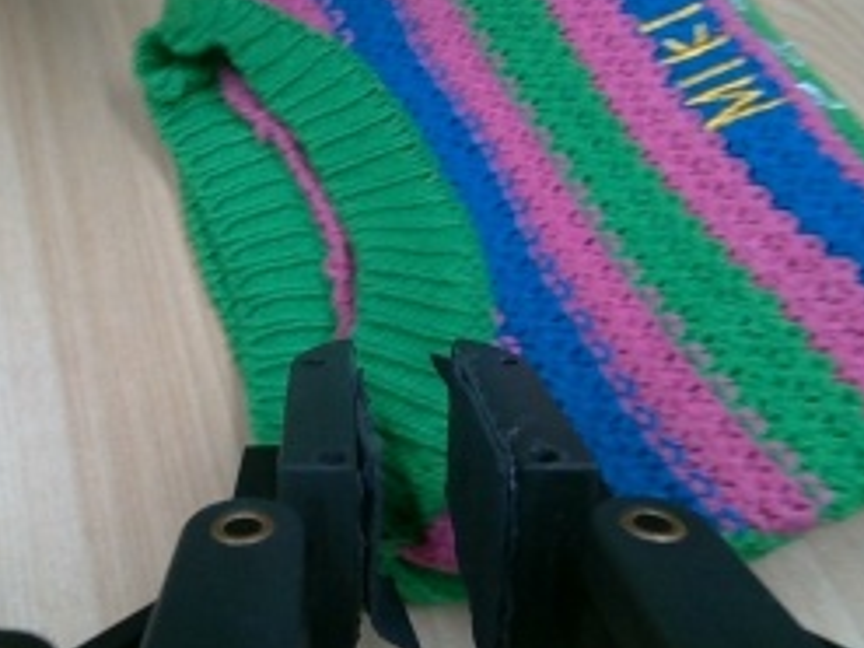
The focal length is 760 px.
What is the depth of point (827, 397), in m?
0.12
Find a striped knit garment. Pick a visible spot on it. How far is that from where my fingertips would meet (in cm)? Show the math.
Where the fingertips would meet: at (401, 394), depth ≈ 11.2 cm
Striped knit garment: at (515, 148), depth ≈ 14.0 cm
Forward = object depth - fingertip depth = 14.0 - 11.2 = 2.8 cm
Right of the fingertips ≈ 2.3 cm
Down from the fingertips ≈ -4.3 cm
Total distance = √(forward² + right² + down²) = √(2.8² + 2.3² + (-4.3)²) = 5.6 cm
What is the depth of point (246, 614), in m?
0.06
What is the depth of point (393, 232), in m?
0.13
